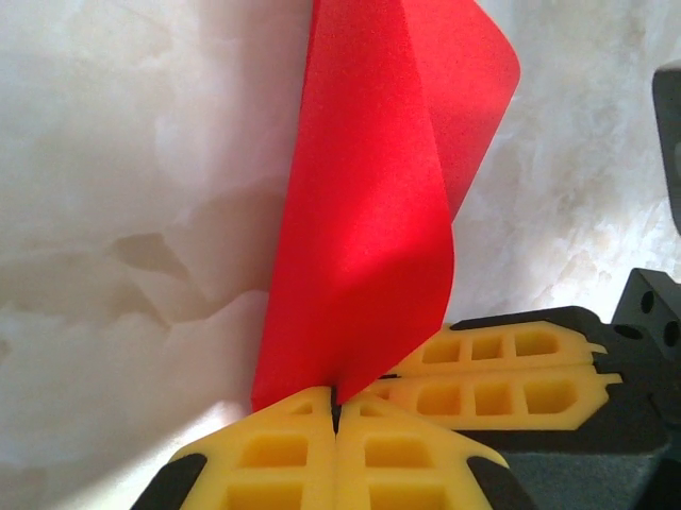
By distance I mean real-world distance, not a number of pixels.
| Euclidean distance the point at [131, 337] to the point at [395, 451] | 0.055 m |
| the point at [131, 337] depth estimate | 0.083 m |
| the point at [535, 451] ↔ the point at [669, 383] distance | 0.033 m |
